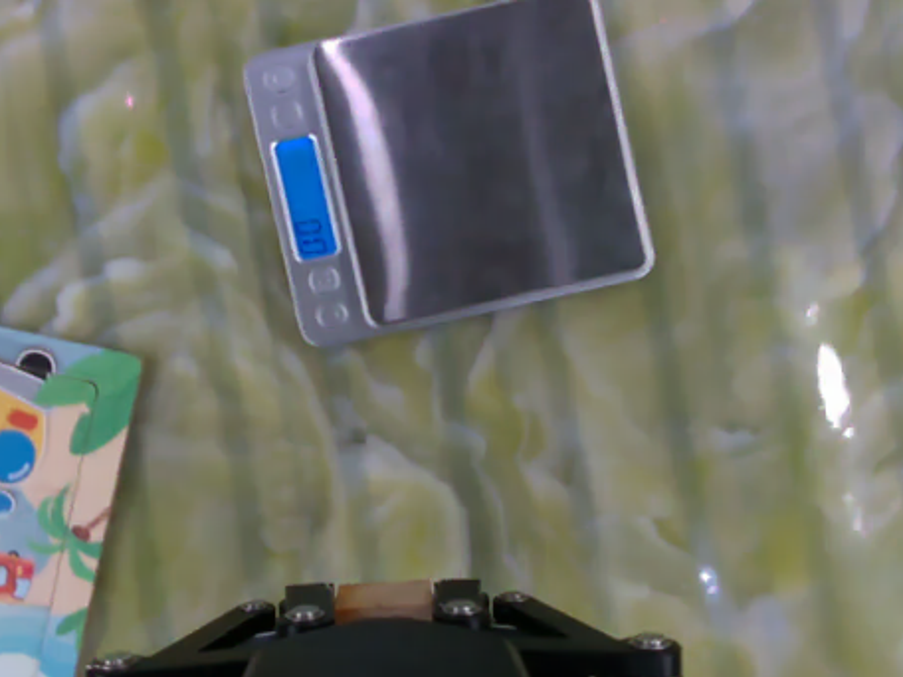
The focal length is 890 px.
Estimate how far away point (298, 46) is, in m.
0.319
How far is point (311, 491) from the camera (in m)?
0.331
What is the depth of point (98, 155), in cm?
33.0
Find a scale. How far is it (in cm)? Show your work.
Location: (442, 131)
Endpoints: (274, 205), (624, 128)
Apparent size = √((624 − 274)² + (205 − 128)²) = 358 px
Real size ≈ 12.7 cm
Depth = focal length × real size ÷ apparent size = 890 × 12.7 ÷ 358 = 31.6 cm
